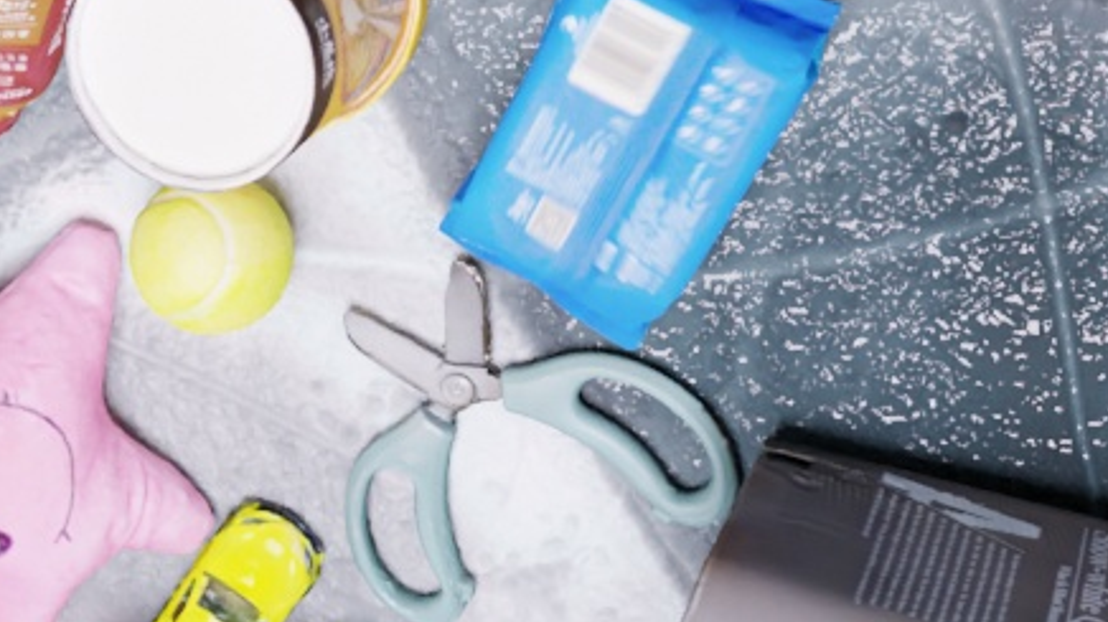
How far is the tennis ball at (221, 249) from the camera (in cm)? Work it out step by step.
Edges: (126, 257), (295, 257)
Real span ≈ 6.6 cm
Apparent span = 295 - 126 = 169 px
Focal length ≈ 2330 px
Distance = focal length × real span / apparent span = 2330 × 6.6 / 169 = 91.0 cm
